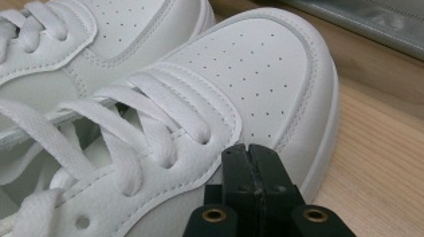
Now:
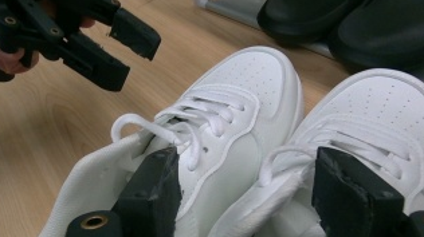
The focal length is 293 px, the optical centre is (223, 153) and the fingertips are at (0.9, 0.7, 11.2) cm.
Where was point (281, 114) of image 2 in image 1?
[133, 56]
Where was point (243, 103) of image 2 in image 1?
[67, 31]
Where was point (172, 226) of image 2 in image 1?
out of view
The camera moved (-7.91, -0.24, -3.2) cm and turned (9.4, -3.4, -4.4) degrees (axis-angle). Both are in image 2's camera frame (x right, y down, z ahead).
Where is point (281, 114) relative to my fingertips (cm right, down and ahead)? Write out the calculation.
Match in image 1: (133, 56)
Lens distortion: small
With the camera's turn undone = (133, 56) rotated by (-9.4, 3.4, 4.4) degrees = (160, 103)
Disparity in x = 160 - 281 = -121 px
Pixels from centre = 160 - 223 = -63 px
Depth = (focal length · move right - pixels from centre · move ahead) / disparity = (293 · (-7.91) - (-63) · (-3.2)) / (-121) = (-2317.63 - 201.6) / (-121) = -2519.23 / (-121) = 20.8 cm
Right of the camera = (x - centre x) · depth / focal length = (281 - 223) · 20.8 / 293 = 4.1 cm
Down from the camera = (y - centre y) · depth / focal length = (114 - 153) · 20.8 / 293 = -2.8 cm
Offset = (right, down, depth) - fingertips = (4.1, -2.8, 20.8) - (0.9, 0.7, 11.2) = (3.2, -3.5, 9.6) cm
Between the fingers? no
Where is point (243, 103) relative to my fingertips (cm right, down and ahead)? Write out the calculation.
Match in image 1: (67, 31)
Lens distortion: small
With the camera's turn undone = (67, 31) rotated by (-9.4, 3.4, 4.4) degrees = (103, 77)
Disparity in x = 103 - 243 = -140 px
Pixels from centre = 103 - 223 = -120 px
Depth = (focal length · move right - pixels from centre · move ahead) / disparity = (293 · (-7.91) - (-120) · (-3.2)) / (-140) = (-2317.63 - 384) / (-140) = -2701.63 / (-140) = 19.3 cm
Right of the camera = (x - centre x) · depth / focal length = (243 - 223) · 19.3 / 293 = 1.3 cm
Down from the camera = (y - centre y) · depth / focal length = (103 - 153) · 19.3 / 293 = -3.3 cm
Offset = (right, down, depth) - fingertips = (1.3, -3.3, 19.3) - (0.9, 0.7, 11.2) = (0.4, -4.0, 8.1) cm
Between the fingers? no
